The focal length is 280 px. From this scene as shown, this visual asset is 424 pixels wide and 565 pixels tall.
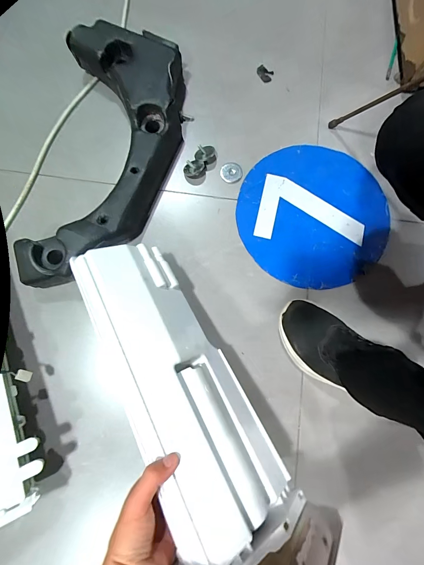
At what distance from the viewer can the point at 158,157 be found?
526 mm

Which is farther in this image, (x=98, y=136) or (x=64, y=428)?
(x=98, y=136)

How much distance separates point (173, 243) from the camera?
1.730ft

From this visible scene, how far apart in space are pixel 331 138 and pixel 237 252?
1.016 feet

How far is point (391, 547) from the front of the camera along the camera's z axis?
0.443m

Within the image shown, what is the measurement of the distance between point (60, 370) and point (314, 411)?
1.436 feet

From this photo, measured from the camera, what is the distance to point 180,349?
1.193 feet

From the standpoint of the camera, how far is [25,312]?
49.9cm

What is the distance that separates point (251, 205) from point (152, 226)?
0.636 ft

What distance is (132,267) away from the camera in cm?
39.9

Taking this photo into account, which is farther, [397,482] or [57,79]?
[57,79]

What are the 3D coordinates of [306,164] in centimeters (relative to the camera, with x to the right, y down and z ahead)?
(18.6, -23.3, 55.9)

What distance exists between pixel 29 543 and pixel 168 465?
0.352 m

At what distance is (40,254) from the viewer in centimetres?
46.7

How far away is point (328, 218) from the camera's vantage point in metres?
0.541

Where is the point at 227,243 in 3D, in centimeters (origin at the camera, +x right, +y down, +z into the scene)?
(3.0, -7.3, 53.2)

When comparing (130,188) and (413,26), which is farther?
(413,26)

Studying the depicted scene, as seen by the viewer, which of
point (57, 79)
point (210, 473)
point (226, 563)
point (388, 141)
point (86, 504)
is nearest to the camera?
point (226, 563)

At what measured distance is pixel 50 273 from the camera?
1.522 ft

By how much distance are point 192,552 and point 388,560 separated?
1.251ft

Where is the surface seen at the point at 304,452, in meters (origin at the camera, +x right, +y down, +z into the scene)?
(0.152, 0.280, 0.466)

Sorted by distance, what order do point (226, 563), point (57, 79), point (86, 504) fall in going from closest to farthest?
point (226, 563)
point (86, 504)
point (57, 79)

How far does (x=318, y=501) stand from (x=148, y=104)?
72.1cm
